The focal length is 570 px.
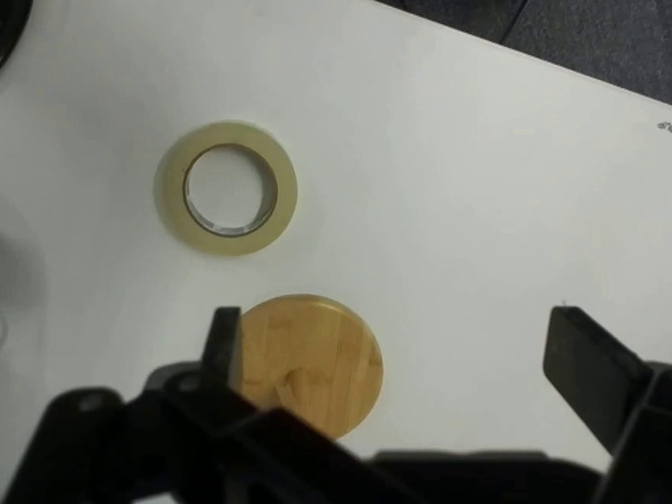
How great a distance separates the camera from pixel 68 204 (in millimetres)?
492

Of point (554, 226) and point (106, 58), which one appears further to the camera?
point (554, 226)

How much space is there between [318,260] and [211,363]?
1.328ft

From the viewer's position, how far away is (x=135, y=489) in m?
0.110

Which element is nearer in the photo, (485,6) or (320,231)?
(320,231)

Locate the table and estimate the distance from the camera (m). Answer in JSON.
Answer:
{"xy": [443, 221], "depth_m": 0.527}

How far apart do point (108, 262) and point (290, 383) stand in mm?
208

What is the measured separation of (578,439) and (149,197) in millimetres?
492

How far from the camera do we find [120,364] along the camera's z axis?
0.544 metres

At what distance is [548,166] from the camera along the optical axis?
52.1cm

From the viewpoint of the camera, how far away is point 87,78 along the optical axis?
0.463 metres

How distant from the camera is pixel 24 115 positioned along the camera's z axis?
1.530 feet

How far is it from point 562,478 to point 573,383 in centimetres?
6.1

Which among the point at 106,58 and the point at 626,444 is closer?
the point at 626,444

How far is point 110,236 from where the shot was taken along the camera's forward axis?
1.654 feet

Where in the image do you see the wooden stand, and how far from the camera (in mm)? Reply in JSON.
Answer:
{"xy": [319, 337], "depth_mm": 534}

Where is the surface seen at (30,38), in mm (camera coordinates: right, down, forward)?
(-254, -178, 450)

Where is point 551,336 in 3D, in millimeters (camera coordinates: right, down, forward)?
(59, 23, 164)

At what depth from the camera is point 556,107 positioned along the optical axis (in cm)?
50.6
